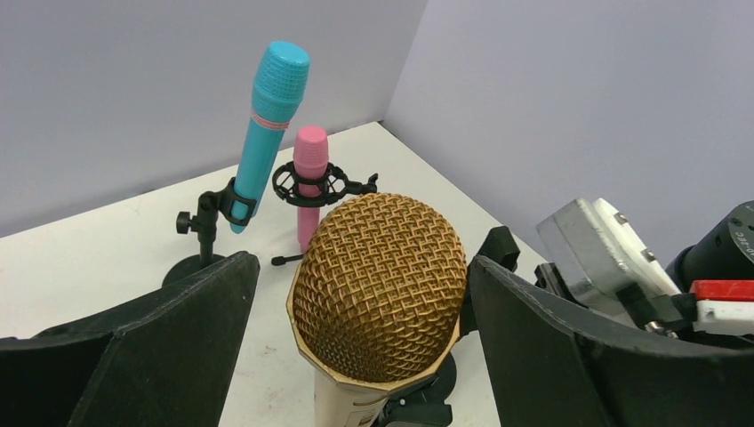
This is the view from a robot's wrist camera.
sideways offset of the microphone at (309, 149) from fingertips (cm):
7.7 to the left
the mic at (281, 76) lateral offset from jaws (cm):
7.5 to the left
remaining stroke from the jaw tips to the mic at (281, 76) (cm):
21.0
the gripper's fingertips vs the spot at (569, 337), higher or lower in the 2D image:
higher
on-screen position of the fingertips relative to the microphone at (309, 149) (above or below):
below
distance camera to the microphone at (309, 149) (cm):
46.9
